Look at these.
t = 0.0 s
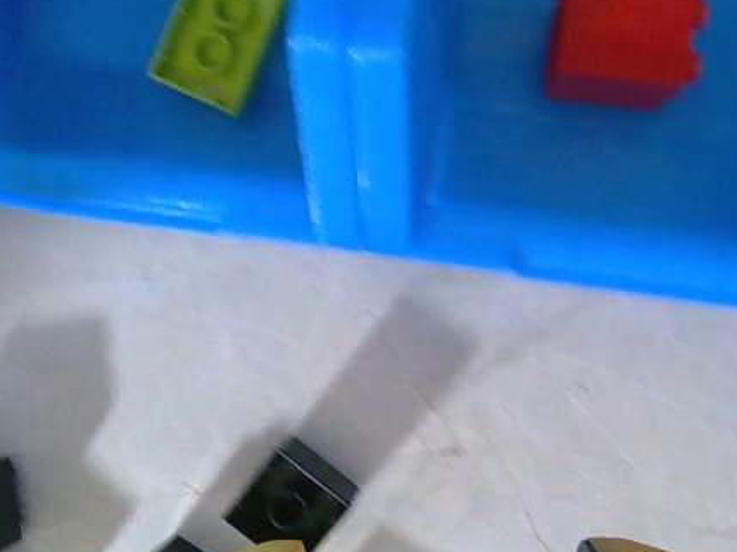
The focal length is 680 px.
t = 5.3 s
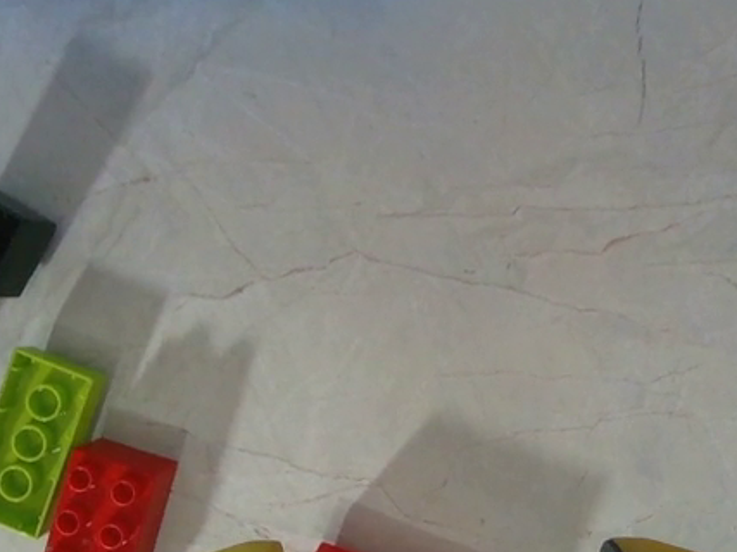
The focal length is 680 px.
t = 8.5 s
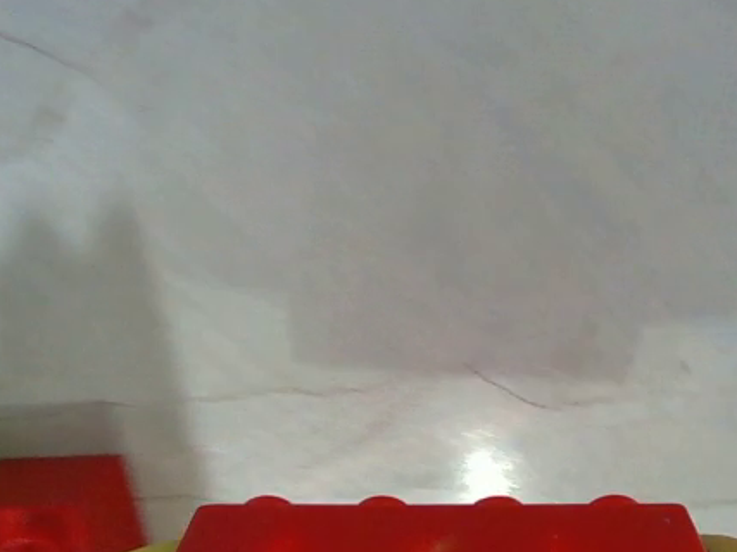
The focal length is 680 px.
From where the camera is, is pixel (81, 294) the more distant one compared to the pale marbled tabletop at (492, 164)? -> yep
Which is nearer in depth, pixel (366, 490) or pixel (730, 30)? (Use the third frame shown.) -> pixel (730, 30)
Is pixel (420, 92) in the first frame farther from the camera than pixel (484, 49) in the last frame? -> yep
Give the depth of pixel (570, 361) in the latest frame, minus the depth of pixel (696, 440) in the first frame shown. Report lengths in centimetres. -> -10.2cm
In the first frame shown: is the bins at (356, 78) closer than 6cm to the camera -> nope
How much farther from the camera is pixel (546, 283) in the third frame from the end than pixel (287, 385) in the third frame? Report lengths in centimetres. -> 9.8cm
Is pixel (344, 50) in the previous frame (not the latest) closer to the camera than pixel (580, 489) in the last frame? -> nope
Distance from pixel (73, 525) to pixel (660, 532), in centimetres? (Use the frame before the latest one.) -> 21.0cm
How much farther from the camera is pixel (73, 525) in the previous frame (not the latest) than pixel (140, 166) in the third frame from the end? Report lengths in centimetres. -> 4.4cm
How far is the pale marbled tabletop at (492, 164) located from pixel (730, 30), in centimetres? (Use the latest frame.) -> 4.3cm
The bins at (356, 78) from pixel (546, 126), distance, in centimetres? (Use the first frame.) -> 11.5cm
